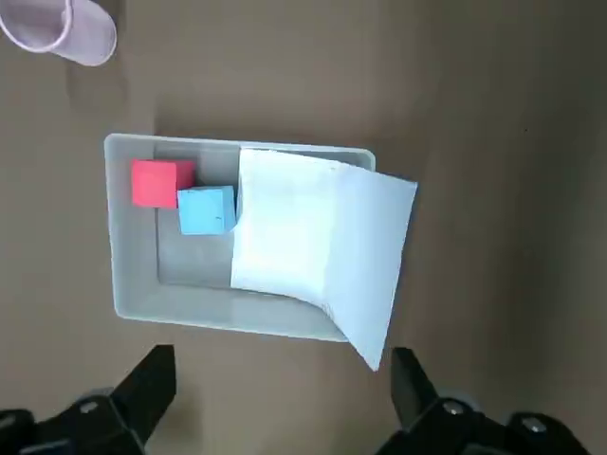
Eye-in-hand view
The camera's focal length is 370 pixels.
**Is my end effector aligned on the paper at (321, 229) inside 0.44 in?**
Nope.

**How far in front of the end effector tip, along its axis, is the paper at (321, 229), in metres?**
Around 0.39 m.

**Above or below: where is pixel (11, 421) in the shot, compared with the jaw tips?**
Below.

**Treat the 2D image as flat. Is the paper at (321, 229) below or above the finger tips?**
Above.

